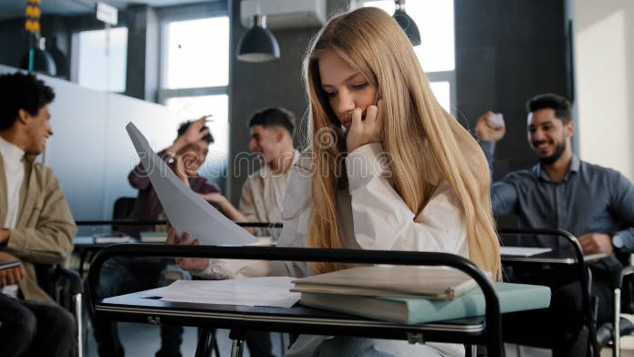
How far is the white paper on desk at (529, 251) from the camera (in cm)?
236.5
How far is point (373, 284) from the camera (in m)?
0.79
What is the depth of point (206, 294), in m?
0.96
